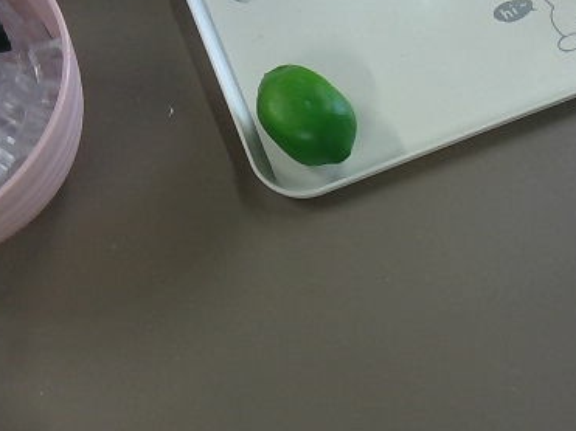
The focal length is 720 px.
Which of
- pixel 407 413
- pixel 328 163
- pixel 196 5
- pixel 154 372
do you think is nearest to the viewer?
pixel 407 413

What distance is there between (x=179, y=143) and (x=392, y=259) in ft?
0.521

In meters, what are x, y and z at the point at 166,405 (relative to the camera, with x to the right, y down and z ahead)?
(-0.069, 0.109, 0.416)

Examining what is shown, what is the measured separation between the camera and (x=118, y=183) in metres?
0.473

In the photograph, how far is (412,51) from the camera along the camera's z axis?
0.480 meters

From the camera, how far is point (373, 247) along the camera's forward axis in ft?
1.428

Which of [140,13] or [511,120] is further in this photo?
[140,13]

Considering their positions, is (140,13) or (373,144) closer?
(373,144)

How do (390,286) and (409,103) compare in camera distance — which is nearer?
(390,286)

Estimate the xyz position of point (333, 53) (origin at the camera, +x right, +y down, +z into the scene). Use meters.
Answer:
(0.030, -0.109, 0.487)

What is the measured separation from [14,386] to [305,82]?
0.245 metres

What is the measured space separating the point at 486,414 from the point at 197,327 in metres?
0.174

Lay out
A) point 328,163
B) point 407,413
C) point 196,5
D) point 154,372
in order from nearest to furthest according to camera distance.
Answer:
point 407,413, point 154,372, point 328,163, point 196,5

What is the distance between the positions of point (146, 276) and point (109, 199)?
59mm

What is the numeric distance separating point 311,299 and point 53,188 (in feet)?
0.521

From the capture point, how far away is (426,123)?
458 millimetres

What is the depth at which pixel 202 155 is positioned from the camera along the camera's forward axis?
47.3cm

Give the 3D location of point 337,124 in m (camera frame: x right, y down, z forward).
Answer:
(0.029, -0.053, 0.423)

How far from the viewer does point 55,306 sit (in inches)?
17.62

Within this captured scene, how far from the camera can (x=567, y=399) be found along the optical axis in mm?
387

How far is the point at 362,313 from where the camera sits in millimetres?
421

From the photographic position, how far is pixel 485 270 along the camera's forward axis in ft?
1.380

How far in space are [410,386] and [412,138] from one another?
0.512 feet
